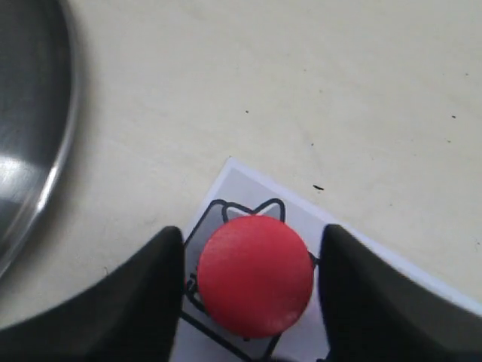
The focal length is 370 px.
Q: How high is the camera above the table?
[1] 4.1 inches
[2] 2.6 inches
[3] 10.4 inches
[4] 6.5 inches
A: 4
